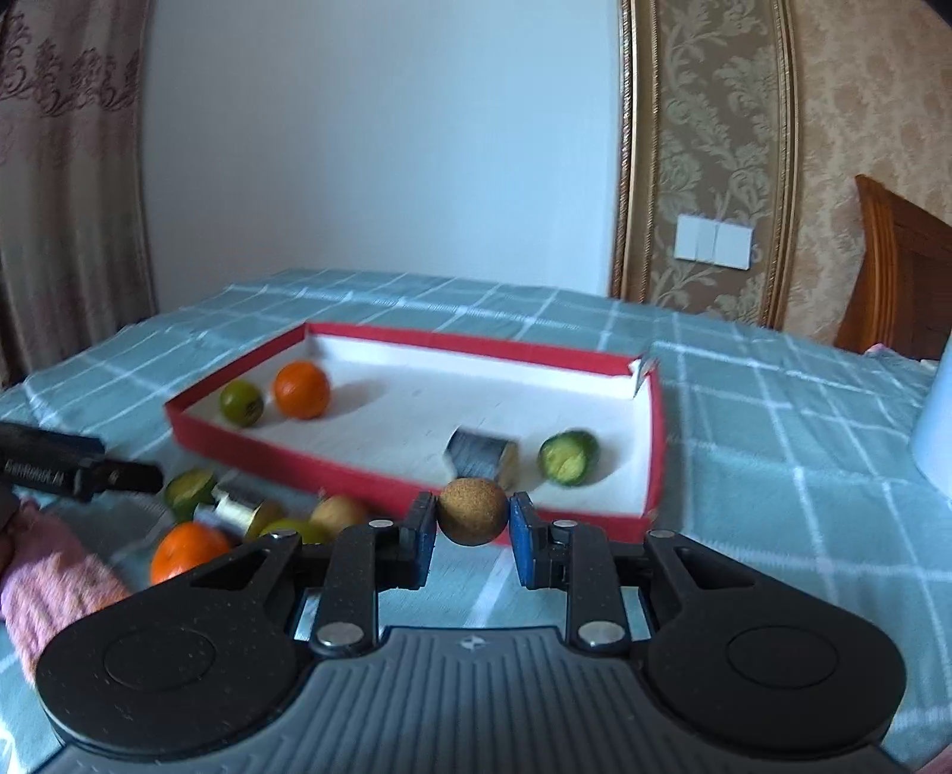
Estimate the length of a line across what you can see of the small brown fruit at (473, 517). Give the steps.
Actual size ≈ 2.0 cm
Endpoints: (473, 478), (473, 545)
Size in pixels = 545 - 478 = 67 px
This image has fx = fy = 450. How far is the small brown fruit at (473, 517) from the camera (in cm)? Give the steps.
Depth = focal length · actual size / size in pixels = 450 · 2.0 / 67 = 13.4 cm
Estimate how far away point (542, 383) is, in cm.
35.6
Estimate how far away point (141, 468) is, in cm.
19.1
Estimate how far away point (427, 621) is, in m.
0.168
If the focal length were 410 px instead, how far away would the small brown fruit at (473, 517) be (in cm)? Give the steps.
Depth = focal length · actual size / size in pixels = 410 · 2.0 / 67 = 12.2 cm
